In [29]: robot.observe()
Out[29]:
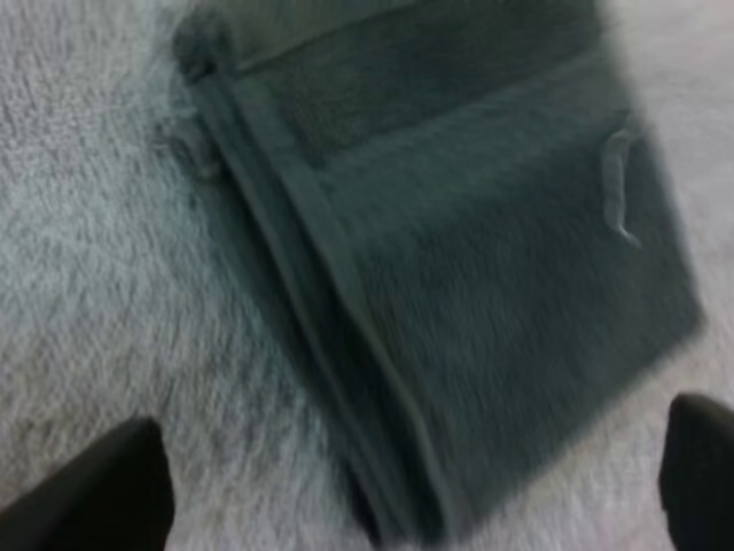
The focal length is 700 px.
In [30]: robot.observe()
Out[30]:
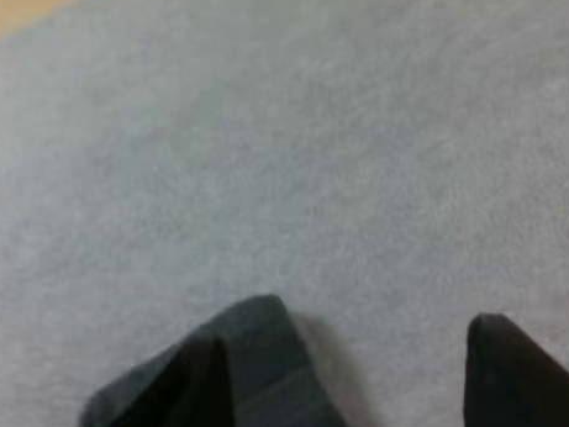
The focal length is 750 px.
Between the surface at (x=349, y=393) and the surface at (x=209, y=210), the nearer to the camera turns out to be the surface at (x=349, y=393).
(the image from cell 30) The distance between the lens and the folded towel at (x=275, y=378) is 0.42m.
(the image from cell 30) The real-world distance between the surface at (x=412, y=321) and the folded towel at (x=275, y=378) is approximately 0.08m.
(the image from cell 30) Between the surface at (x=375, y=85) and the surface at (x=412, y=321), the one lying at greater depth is the surface at (x=375, y=85).
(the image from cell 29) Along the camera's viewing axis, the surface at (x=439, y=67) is 0.15m out.
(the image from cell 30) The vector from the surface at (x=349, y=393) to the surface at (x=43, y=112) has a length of 0.31m.
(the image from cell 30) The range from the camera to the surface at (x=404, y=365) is 0.42m.
